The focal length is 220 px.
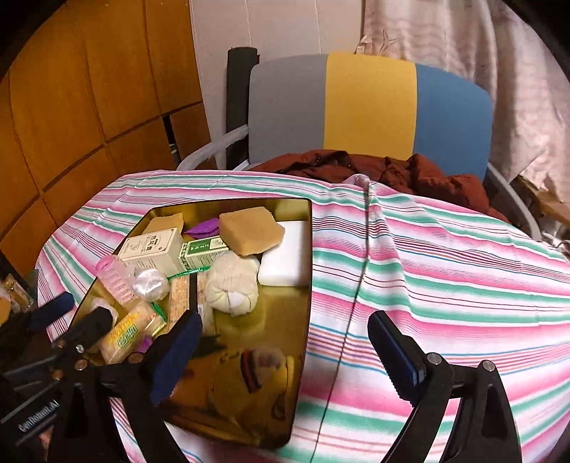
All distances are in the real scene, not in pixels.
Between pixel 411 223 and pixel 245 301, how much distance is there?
28.6 cm

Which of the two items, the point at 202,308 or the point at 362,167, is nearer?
the point at 202,308

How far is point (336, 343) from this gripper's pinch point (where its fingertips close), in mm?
97

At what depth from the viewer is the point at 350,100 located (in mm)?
694

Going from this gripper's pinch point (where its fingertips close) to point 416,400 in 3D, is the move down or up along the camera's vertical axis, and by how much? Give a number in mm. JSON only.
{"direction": "down", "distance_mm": 18}

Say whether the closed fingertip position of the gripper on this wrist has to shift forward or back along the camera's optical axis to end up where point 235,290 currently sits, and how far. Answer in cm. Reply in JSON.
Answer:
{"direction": "forward", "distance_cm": 7.2}

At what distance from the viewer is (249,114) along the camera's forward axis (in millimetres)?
895

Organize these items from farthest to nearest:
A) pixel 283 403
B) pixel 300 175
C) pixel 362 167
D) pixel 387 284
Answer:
pixel 362 167 → pixel 300 175 → pixel 387 284 → pixel 283 403

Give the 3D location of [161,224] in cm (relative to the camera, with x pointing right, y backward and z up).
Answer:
(-19.3, -30.6, 3.9)

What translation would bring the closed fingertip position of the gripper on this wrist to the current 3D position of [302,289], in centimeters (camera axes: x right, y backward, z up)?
(1.9, -11.3, -0.7)

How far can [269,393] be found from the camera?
0.413 ft

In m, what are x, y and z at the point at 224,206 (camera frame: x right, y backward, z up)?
(-0.088, -0.311, 0.063)

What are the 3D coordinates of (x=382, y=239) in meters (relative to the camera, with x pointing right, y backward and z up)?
(0.132, -0.274, 0.014)

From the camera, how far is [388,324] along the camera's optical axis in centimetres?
9.1

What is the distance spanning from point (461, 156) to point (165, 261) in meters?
1.016

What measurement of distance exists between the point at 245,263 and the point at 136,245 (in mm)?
163

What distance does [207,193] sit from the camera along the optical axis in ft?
1.419

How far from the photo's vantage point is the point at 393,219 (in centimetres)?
32.5

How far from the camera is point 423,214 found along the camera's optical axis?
0.317m

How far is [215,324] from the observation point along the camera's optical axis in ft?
0.711

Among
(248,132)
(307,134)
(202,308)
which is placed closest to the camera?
(202,308)

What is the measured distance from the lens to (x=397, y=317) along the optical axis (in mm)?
200

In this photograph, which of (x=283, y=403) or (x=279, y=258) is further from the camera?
(x=279, y=258)

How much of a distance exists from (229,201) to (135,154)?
0.945 m

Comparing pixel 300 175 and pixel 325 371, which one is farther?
pixel 300 175

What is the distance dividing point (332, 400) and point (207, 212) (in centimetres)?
29.6

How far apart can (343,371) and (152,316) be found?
0.660 feet
